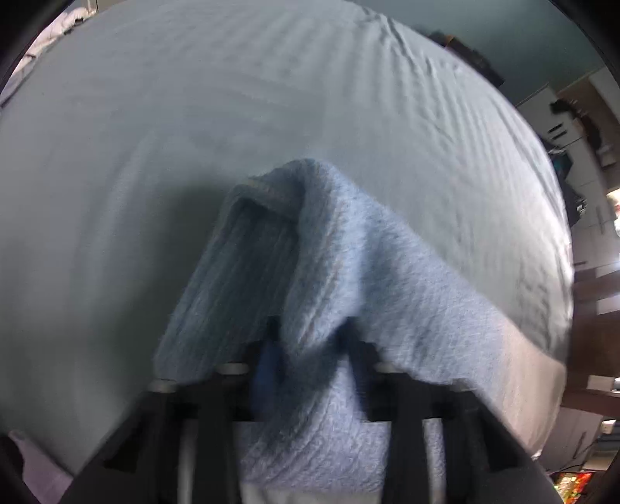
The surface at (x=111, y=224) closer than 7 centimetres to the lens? no
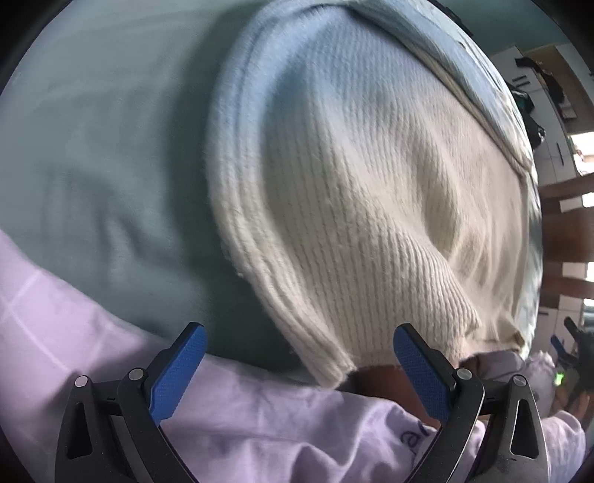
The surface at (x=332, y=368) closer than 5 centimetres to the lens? no
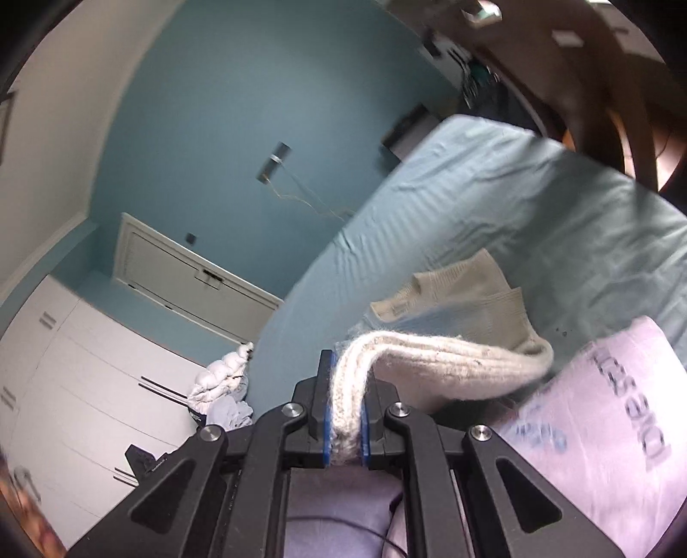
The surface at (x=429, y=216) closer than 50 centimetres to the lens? no
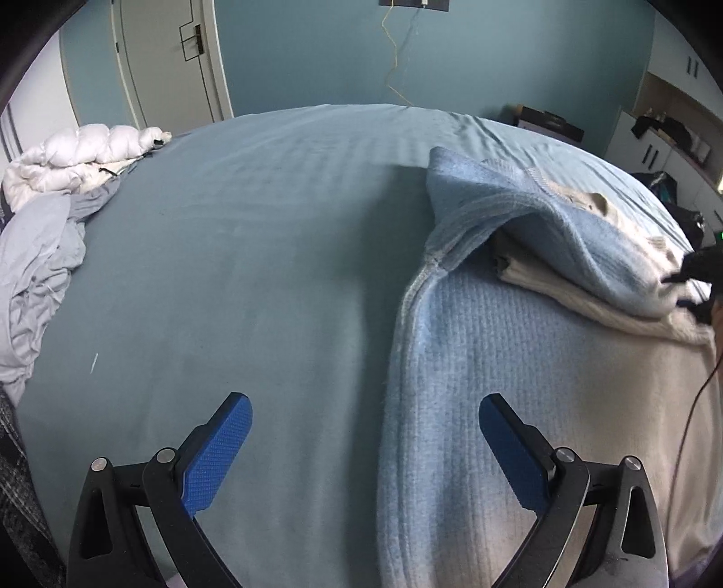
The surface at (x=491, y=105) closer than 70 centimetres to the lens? no
